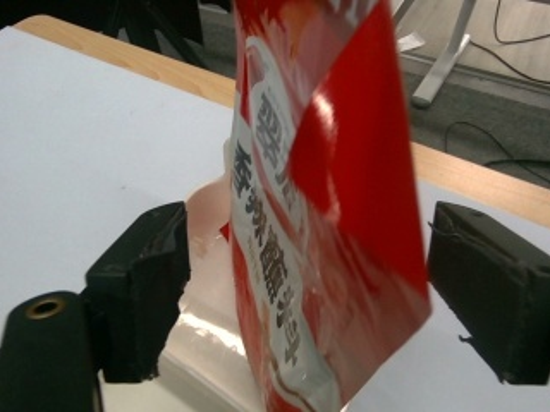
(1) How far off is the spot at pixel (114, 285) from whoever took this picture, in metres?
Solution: 0.067 m.
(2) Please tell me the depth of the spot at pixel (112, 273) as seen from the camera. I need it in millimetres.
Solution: 67 mm.
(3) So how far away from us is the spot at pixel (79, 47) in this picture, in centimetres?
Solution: 49.5 cm.
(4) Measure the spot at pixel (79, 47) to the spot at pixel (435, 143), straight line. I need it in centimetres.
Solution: 99.7 cm.
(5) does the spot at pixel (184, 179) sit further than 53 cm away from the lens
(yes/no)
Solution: No.
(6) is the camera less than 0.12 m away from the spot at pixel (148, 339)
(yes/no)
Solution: Yes.
